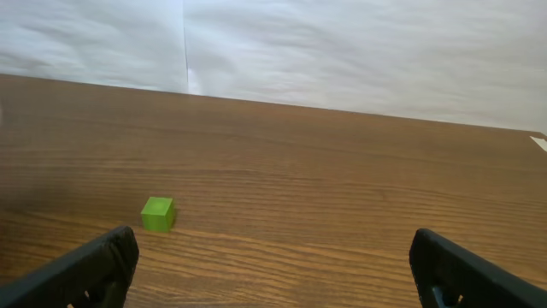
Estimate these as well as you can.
For the green cube, the width is 35 mm.
The distance between the lens and the green cube is 300 mm.
